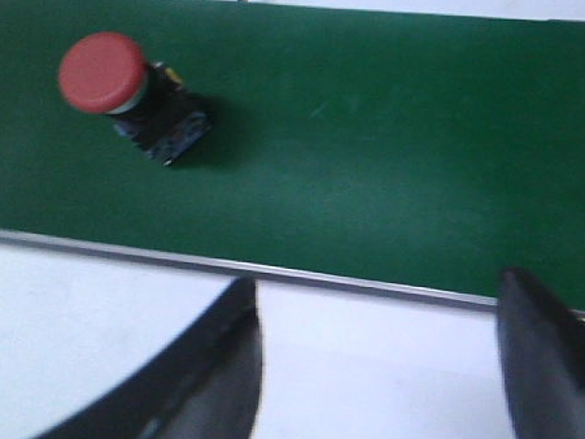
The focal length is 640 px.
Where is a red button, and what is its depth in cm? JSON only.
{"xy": [103, 68], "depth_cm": 28.1}
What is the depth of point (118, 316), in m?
0.394
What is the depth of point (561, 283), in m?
0.296
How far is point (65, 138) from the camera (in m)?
0.357
